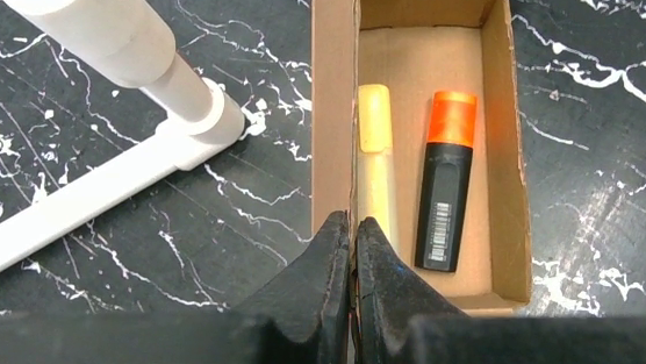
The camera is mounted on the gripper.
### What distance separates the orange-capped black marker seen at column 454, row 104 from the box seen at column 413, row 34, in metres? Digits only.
0.061

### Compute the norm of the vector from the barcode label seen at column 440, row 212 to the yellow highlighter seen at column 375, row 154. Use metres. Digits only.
0.050

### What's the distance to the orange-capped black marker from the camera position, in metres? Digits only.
0.292

